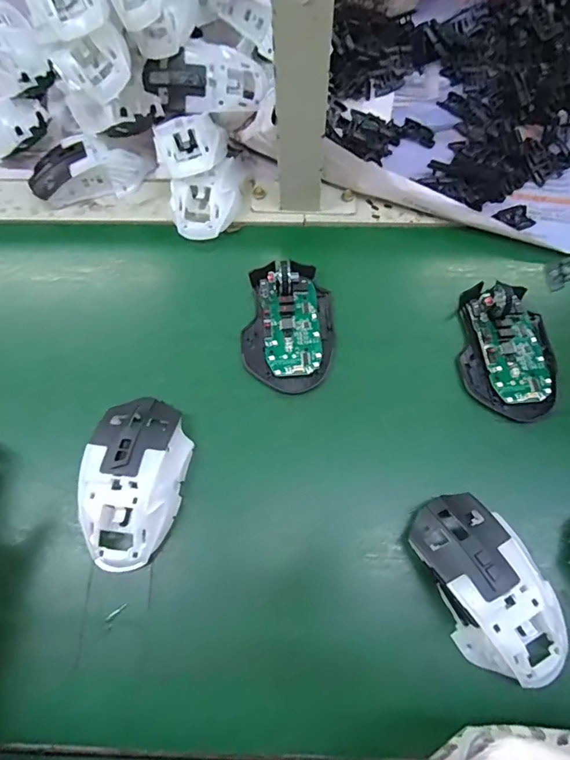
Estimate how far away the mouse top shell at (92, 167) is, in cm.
42.0
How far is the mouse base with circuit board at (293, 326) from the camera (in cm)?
35.8
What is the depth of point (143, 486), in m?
0.286
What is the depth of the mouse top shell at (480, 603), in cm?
27.7
